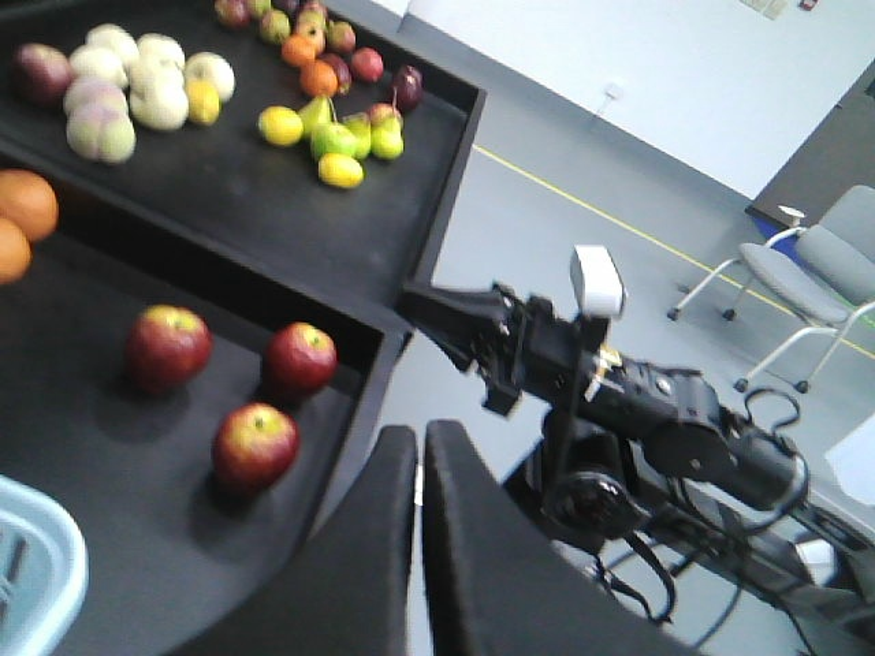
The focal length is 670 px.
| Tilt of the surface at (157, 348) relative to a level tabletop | 58 degrees |
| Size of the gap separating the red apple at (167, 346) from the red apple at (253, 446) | 66 mm |
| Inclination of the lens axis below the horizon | 33 degrees |
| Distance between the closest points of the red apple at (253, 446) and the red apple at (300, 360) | 75 mm |
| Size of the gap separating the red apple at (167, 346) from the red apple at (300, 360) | 58 mm |
